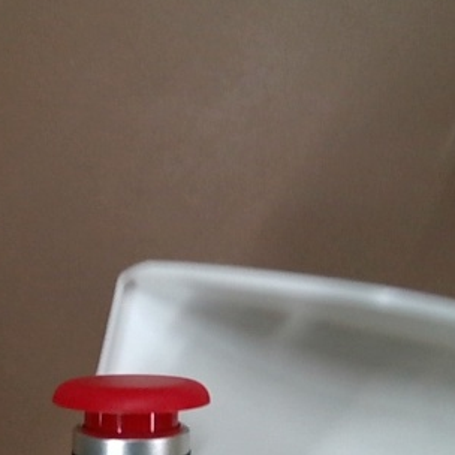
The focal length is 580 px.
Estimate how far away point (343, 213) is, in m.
0.364
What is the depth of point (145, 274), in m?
0.196
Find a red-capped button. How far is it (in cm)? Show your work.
Location: (127, 406)
Endpoints: (60, 406), (199, 406)
Size in the image = 199 - 60 = 139 px
True size: about 3.4 cm
Distance = focal length * true size / size in the image = 580 * 3.4 / 139 = 14.2 cm
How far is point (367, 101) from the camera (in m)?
0.369
